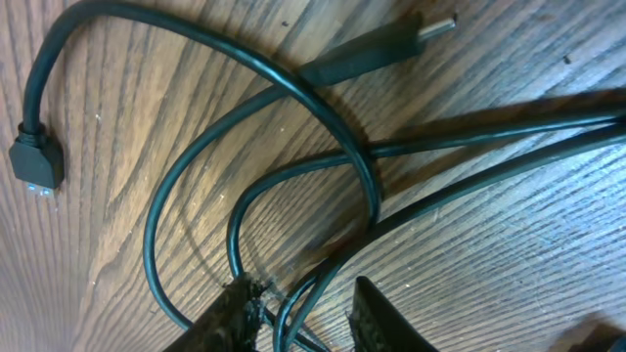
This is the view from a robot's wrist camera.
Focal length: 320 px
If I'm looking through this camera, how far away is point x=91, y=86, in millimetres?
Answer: Roughly 114 millimetres from the viewpoint.
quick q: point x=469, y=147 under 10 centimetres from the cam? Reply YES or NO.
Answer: YES
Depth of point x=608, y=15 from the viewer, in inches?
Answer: It's about 2.4 inches away.
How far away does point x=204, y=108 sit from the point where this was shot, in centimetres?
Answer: It's about 10.4 centimetres away.
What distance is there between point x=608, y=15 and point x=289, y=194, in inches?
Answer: Somewhere around 3.6 inches.
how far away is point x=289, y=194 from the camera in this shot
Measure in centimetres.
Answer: 11.1 centimetres.
